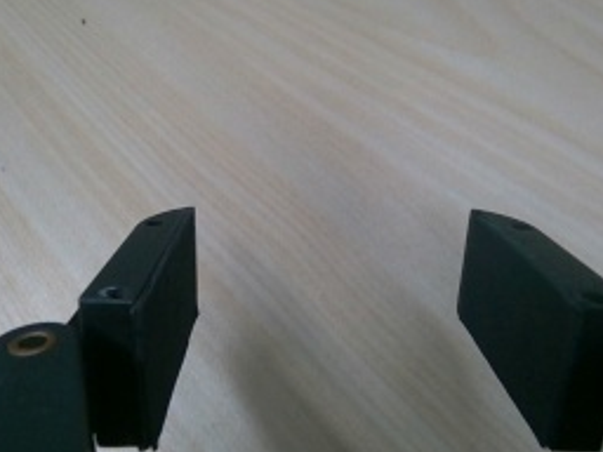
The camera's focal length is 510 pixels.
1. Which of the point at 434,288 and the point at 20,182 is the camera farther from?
the point at 20,182
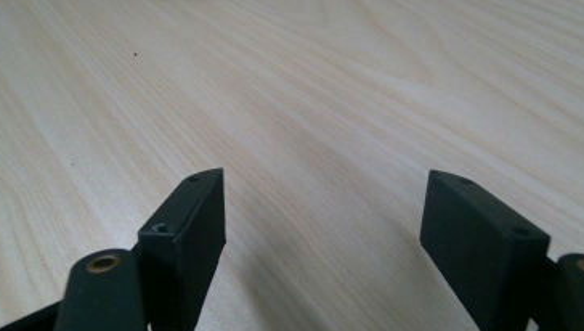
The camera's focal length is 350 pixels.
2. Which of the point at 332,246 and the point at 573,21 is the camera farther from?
the point at 573,21
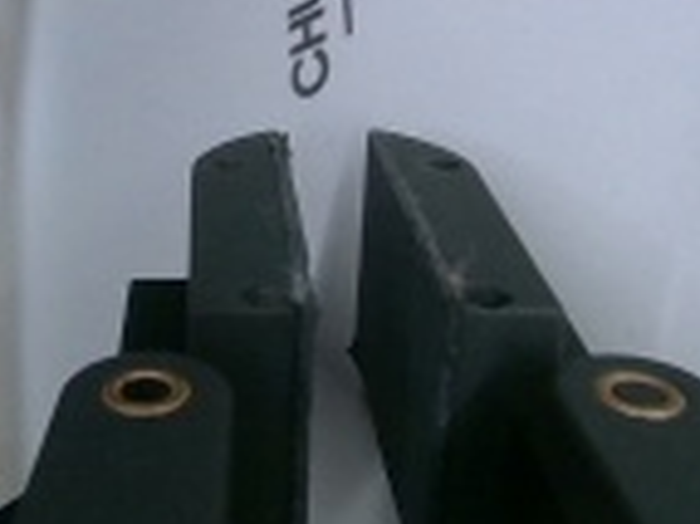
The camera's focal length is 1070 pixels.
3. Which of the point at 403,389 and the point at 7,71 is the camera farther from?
the point at 7,71
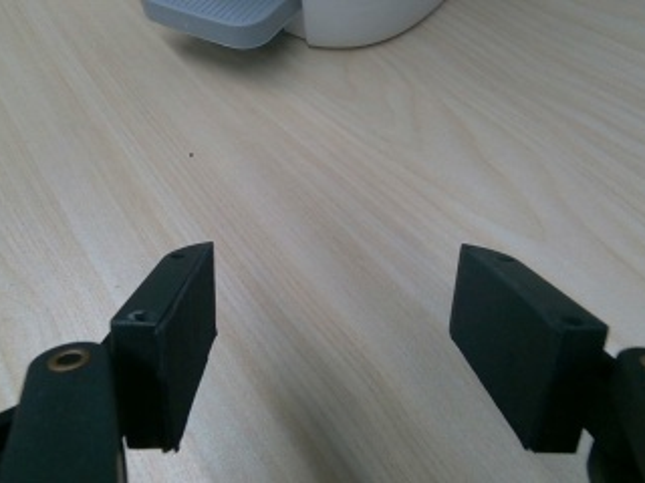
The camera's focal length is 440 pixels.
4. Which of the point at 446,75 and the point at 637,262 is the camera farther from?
the point at 446,75
